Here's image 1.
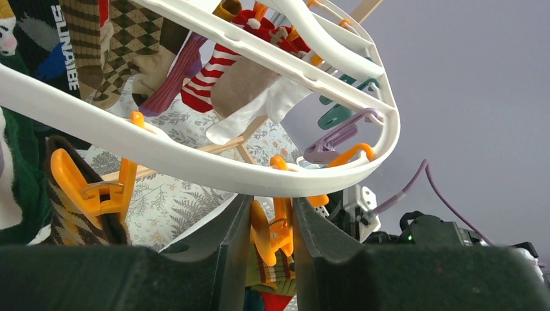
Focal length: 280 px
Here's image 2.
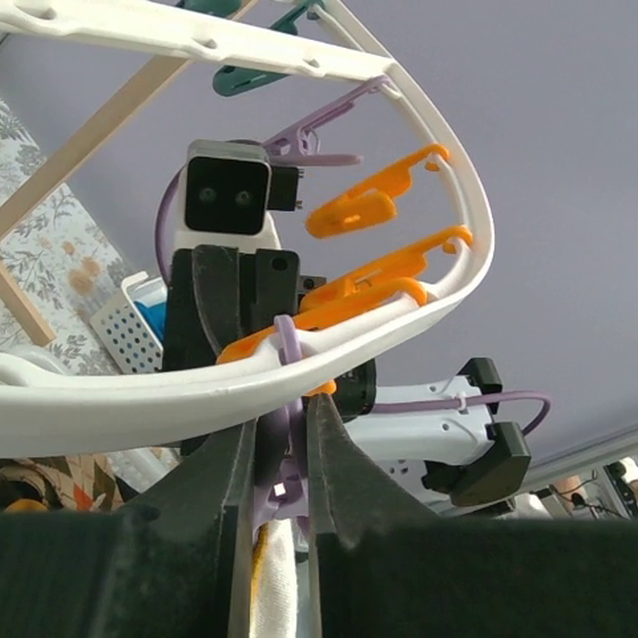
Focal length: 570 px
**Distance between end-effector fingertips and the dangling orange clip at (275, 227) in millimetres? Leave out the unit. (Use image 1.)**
20

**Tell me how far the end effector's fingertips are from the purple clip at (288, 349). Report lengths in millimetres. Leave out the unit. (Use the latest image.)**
24

